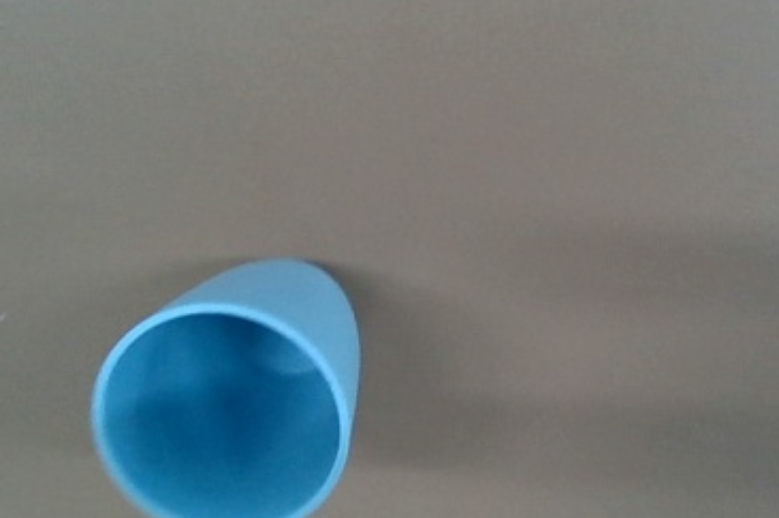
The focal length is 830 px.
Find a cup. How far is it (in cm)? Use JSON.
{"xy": [225, 397], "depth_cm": 31.4}
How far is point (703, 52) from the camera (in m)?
0.32
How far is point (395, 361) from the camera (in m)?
0.35
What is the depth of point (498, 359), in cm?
35.2
